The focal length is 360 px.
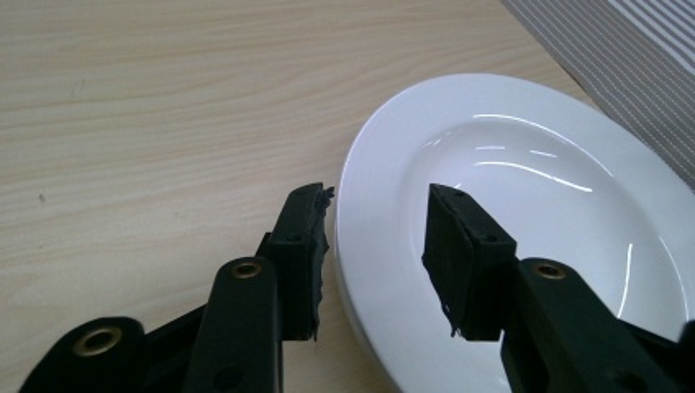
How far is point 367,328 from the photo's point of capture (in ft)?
0.482

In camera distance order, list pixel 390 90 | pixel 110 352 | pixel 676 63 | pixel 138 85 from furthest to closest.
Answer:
pixel 676 63
pixel 390 90
pixel 138 85
pixel 110 352

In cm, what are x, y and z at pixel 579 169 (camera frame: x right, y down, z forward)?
(14.9, -1.8, 22.7)

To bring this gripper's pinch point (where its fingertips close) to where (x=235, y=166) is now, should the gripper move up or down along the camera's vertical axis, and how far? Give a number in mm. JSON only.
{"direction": "up", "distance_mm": 27}

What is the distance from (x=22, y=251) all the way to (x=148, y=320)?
75mm

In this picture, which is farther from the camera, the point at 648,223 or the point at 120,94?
the point at 120,94

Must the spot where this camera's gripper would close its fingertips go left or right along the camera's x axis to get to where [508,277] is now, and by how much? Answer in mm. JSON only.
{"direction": "right", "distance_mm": 22}

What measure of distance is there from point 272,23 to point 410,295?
0.246 meters

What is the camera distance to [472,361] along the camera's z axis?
0.150 meters

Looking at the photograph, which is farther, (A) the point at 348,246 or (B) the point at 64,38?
(B) the point at 64,38

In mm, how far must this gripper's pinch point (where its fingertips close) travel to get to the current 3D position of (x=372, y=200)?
68

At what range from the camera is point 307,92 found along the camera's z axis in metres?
0.263

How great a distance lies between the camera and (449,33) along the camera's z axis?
33.0 cm

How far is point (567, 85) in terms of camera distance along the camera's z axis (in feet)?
1.064

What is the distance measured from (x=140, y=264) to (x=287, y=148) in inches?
4.30

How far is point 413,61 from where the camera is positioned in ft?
0.989

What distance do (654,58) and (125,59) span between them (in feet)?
1.635

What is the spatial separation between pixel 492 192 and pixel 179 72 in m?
0.231

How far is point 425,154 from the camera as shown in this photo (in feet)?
0.690

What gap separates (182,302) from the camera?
18.1cm

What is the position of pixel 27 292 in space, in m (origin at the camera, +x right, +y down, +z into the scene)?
(-0.155, 0.046, 0.171)

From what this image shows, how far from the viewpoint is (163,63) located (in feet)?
0.829

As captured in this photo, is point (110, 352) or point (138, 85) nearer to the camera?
point (110, 352)

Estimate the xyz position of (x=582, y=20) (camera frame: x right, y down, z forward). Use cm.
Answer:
(25.7, -19.3, 38.5)

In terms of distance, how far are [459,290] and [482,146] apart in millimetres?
175

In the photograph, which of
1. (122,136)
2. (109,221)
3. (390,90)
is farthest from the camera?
(390,90)

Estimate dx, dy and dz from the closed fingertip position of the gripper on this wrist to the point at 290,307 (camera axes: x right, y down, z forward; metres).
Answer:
(-0.023, 0.018, -0.032)
